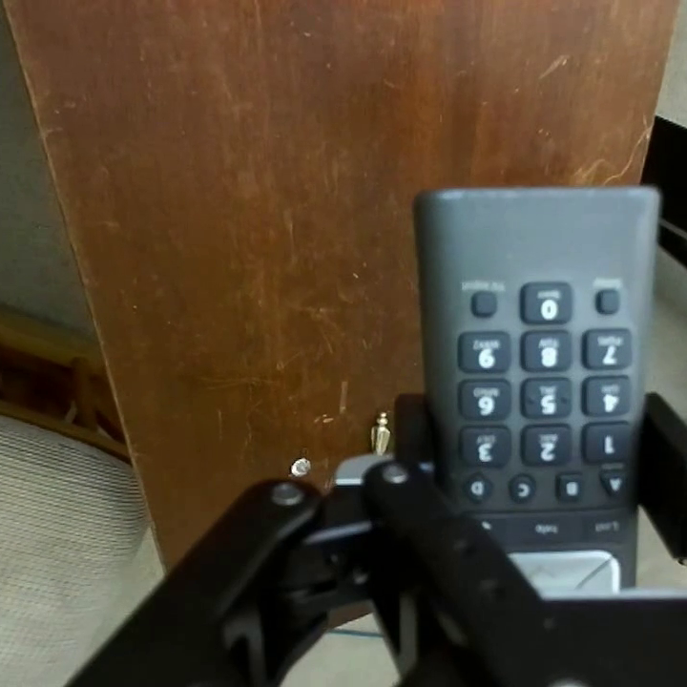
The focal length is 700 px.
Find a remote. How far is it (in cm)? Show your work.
Location: (532, 254)
Endpoints: (426, 392), (642, 392)
Span in the image = 642 − 426 = 216 px
Physical span ≈ 4.5 cm
Depth = focal length × physical span ÷ span in the image = 700 × 4.5 ÷ 216 = 14.6 cm
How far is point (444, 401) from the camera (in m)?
0.147
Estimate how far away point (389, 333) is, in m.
0.495
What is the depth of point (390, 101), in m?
0.403
